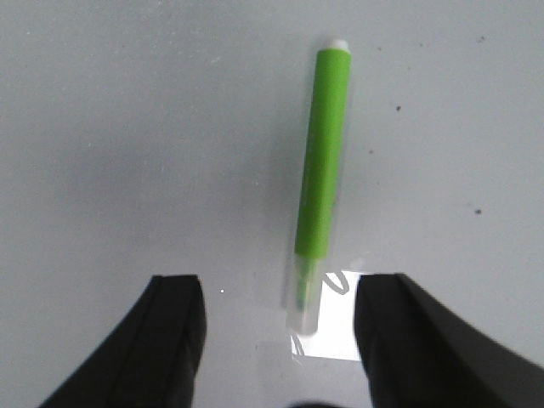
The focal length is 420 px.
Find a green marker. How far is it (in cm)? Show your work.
Position in the image: (324, 144)
Opposite edges: (302, 333), (336, 40)
Apparent size = √((336 - 302)² + (333 - 40)²) = 295 px
Physical size ≈ 14.6 cm
Distance = focal length × physical size / apparent size = 420 × 14.6 / 295 = 20.8 cm
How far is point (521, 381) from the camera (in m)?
0.07
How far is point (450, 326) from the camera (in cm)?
8.4
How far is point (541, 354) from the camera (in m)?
0.21
